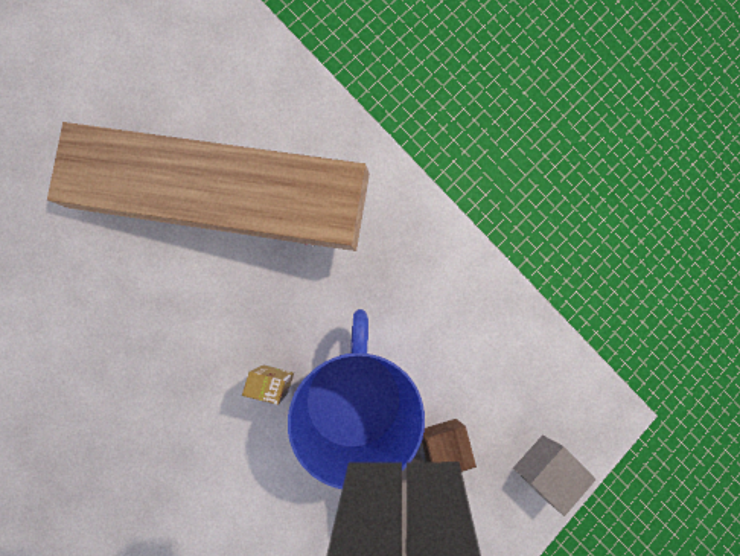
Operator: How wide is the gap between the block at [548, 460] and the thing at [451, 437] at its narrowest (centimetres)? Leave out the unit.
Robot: 4
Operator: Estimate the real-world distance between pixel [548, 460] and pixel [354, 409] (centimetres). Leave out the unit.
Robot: 16
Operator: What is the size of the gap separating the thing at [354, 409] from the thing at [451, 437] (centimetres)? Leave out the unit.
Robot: 2
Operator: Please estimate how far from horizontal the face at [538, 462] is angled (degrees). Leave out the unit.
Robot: 89
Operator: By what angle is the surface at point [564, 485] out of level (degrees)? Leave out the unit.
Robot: 0
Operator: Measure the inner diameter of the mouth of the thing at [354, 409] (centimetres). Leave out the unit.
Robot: 8
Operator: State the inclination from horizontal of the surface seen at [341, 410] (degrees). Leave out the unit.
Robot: 0
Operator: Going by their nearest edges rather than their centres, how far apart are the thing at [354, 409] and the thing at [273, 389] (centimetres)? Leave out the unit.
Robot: 1
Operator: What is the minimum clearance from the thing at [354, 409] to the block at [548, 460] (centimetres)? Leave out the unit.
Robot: 11
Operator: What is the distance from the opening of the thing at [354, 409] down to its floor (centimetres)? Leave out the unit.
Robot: 8
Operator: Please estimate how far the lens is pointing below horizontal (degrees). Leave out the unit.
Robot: 83
